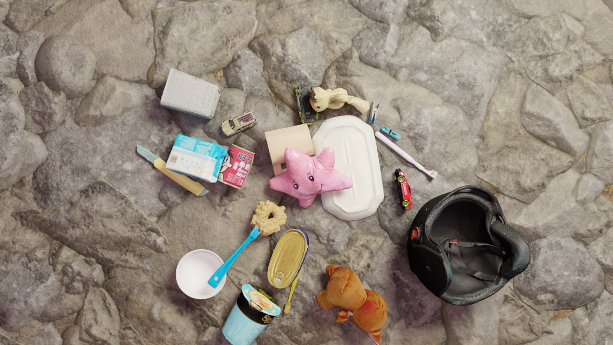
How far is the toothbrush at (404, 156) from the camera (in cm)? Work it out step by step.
Opposite edges: (374, 133), (436, 176)
True span across the line of sight ≈ 19.0 cm
Span in the image = √((436 − 374)² + (176 − 133)²) = 75 px
Focal length ≈ 440 px
Depth = focal length × true span / span in the image = 440 × 19.0 / 75 = 111.5 cm
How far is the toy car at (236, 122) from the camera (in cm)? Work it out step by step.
Opposite edges: (222, 130), (255, 116)
True span across the line of sight ≈ 9.0 cm
Span in the image = √((255 − 222)² + (130 − 116)²) = 36 px
Depth = focal length × true span / span in the image = 440 × 9.0 / 36 = 110.0 cm
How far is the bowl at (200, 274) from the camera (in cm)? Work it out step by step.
Opposite edges: (175, 275), (226, 275)
True span across the line of sight ≈ 12.3 cm
Span in the image = 226 − 175 = 51 px
Depth = focal length × true span / span in the image = 440 × 12.3 / 51 = 106.1 cm
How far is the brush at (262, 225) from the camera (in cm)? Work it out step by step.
Opposite edges: (272, 201), (216, 288)
True span across the line of sight ≈ 24.6 cm
Span in the image = √((272 − 216)² + (288 − 201)²) = 103 px
Depth = focal length × true span / span in the image = 440 × 24.6 / 103 = 105.1 cm
